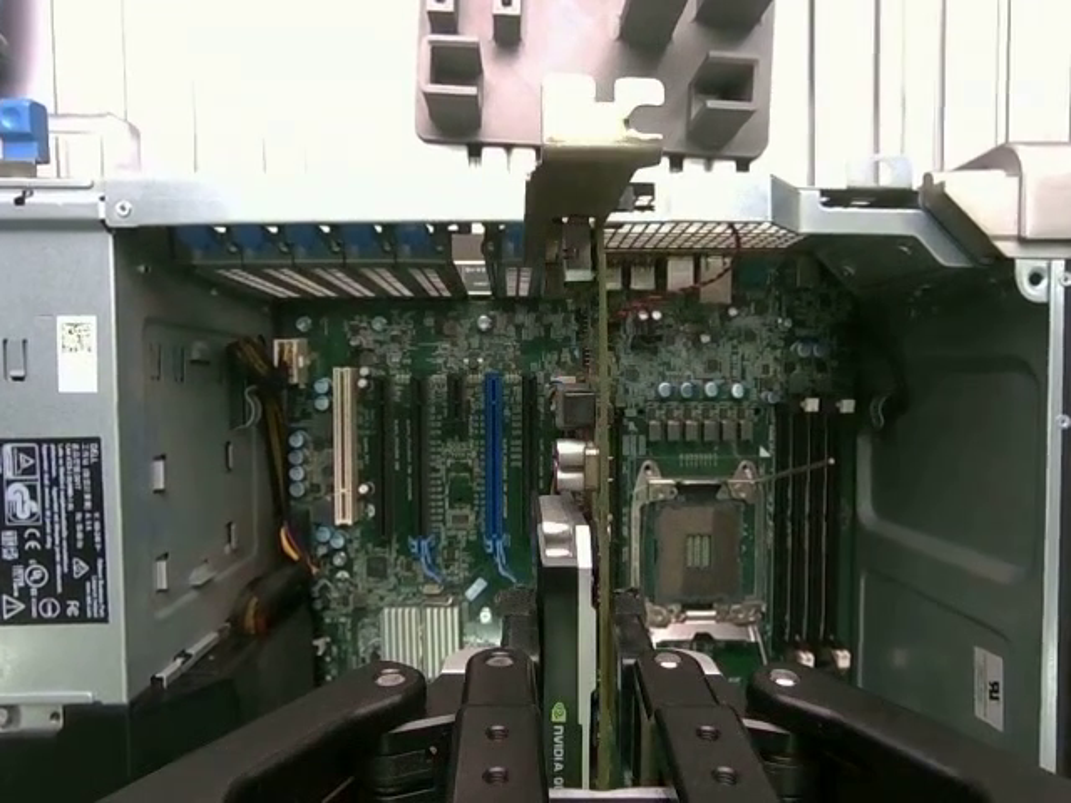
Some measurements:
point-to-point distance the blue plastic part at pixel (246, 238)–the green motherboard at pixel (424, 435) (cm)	15.0
